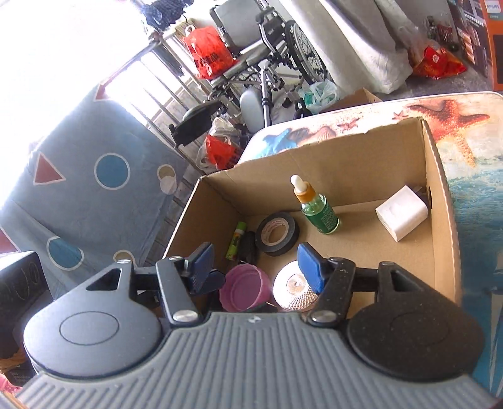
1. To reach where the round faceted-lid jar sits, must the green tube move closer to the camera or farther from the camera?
closer
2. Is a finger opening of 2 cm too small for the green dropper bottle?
Yes.
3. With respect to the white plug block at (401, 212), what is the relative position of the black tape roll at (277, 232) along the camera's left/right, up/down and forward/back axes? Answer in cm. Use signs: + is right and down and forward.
[-12.9, 3.5, 11.5]
